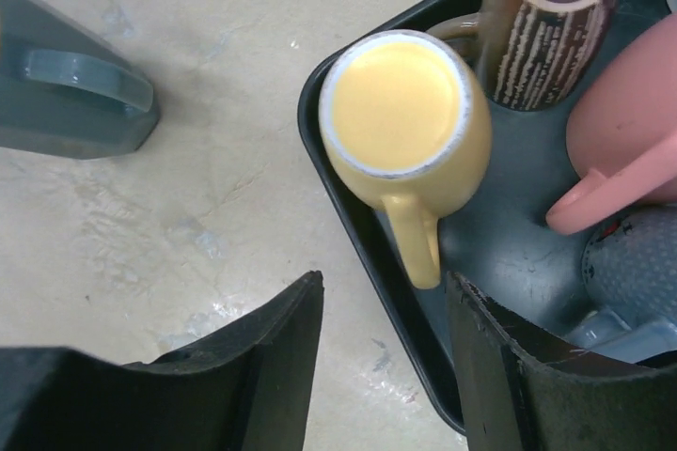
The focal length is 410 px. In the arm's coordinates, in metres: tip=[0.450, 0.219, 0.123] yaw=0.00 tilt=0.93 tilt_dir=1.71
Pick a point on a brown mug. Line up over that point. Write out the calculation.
Brown mug: at (538, 37)
Where the gripper would land: (411, 292)
Gap right in the picture: about 0.063 m
Gap up in the picture: about 0.109 m
Picture right, in the arm's axes = (cos(yaw), sin(yaw)) = (cos(0.00), sin(0.00)) = (1.000, 0.000)
Picture up, in the arm's axes = (-sin(yaw), cos(yaw)) = (0.000, 1.000)
Move = gap right * picture right + gap up * picture up = 0.063 * (1.000, 0.000) + 0.109 * (0.000, 1.000) = (0.063, 0.109) m
Goal = tip + move = (0.450, 0.219) + (0.063, 0.109) = (0.513, 0.328) m
Distance to move = sqrt(0.063^2 + 0.109^2) = 0.126 m
Already lined up (within 0.02 m)? 0.126 >= 0.02, so no
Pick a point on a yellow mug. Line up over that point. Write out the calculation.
Yellow mug: at (402, 107)
Where the gripper would land: (411, 292)
Gap right in the picture: about 0.009 m (measured parallel to the ground, though from here the point appears left of the landing spot)
Gap up in the picture: about 0.070 m
Picture right, in the arm's axes = (cos(yaw), sin(yaw)) = (cos(0.00), sin(0.00)) = (1.000, 0.000)
Picture up, in the arm's axes = (-sin(yaw), cos(yaw)) = (0.000, 1.000)
Move = gap right * picture right + gap up * picture up = 0.009 * (1.000, 0.000) + 0.070 * (0.000, 1.000) = (0.009, 0.070) m
Goal = tip + move = (0.450, 0.219) + (0.009, 0.070) = (0.459, 0.289) m
Distance to move = sqrt(0.009^2 + 0.070^2) = 0.071 m
Already lined up (within 0.02 m)? 0.071 >= 0.02, so no
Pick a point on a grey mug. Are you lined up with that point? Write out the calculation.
Grey mug: at (67, 98)
Where the gripper would land: (411, 292)
Gap right in the picture: about -0.166 m
Gap up in the picture: about 0.098 m
Picture right, in the arm's axes = (cos(yaw), sin(yaw)) = (cos(0.00), sin(0.00)) = (1.000, 0.000)
Picture up, in the arm's axes = (-sin(yaw), cos(yaw)) = (0.000, 1.000)
Move = gap right * picture right + gap up * picture up = -0.166 * (1.000, 0.000) + 0.098 * (0.000, 1.000) = (-0.166, 0.098) m
Goal = tip + move = (0.450, 0.219) + (-0.166, 0.098) = (0.284, 0.317) m
Distance to move = sqrt((-0.166)^2 + 0.098^2) = 0.193 m
Lined up (within 0.02 m)? 0.193 >= 0.02, so no
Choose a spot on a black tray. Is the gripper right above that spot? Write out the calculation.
Black tray: at (515, 258)
Where the gripper would land: (411, 292)
Gap right in the picture: about 0.062 m
Gap up in the picture: about 0.020 m
Picture right, in the arm's axes = (cos(yaw), sin(yaw)) = (cos(0.00), sin(0.00)) = (1.000, 0.000)
Picture up, in the arm's axes = (-sin(yaw), cos(yaw)) = (0.000, 1.000)
Move = gap right * picture right + gap up * picture up = 0.062 * (1.000, 0.000) + 0.020 * (0.000, 1.000) = (0.062, 0.020) m
Goal = tip + move = (0.450, 0.219) + (0.062, 0.020) = (0.512, 0.239) m
Distance to move = sqrt(0.062^2 + 0.020^2) = 0.065 m
Lined up (within 0.02 m)? 0.065 >= 0.02, so no
